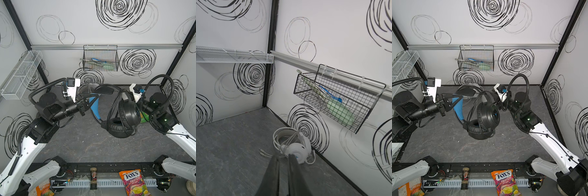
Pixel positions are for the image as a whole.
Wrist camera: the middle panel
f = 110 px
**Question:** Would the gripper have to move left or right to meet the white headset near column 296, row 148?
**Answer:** right

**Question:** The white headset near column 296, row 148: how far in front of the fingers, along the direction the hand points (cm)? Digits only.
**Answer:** 28.7

